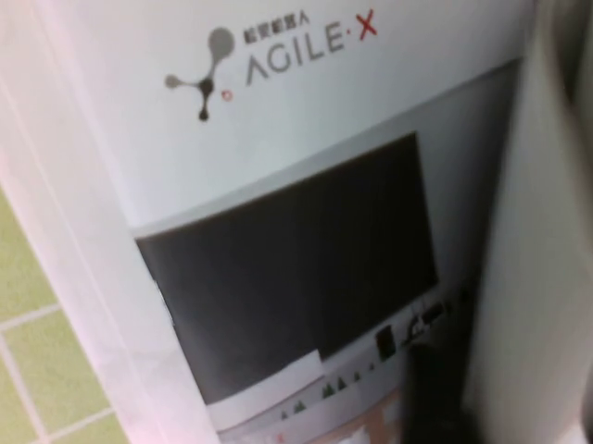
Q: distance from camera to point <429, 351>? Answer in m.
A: 0.10m
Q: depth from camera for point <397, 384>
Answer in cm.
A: 10cm
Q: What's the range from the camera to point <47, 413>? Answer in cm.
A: 21cm
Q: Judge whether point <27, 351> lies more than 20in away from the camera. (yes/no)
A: no
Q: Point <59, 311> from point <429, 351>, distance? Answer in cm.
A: 14cm
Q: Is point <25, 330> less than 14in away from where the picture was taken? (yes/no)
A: yes
